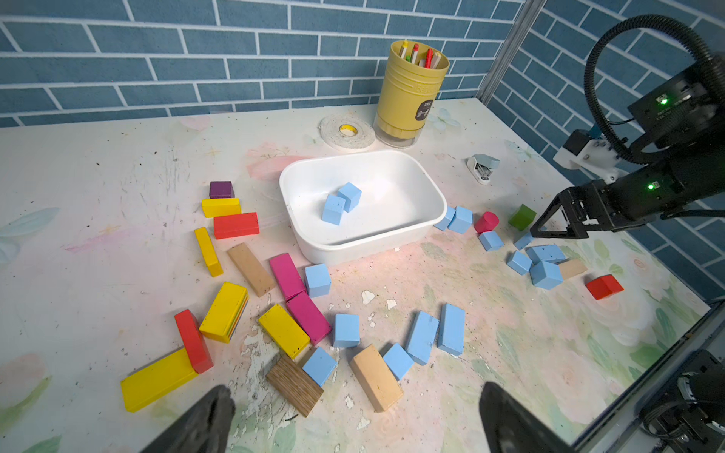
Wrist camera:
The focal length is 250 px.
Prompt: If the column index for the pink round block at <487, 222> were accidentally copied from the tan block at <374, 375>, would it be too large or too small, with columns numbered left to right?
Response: Too small.

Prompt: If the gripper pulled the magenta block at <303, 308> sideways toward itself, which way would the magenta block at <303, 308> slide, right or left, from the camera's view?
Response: Right.

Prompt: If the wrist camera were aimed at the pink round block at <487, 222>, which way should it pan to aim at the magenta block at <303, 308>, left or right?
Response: Left.

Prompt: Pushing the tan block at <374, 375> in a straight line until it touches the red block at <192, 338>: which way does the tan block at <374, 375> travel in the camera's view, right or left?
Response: Left.

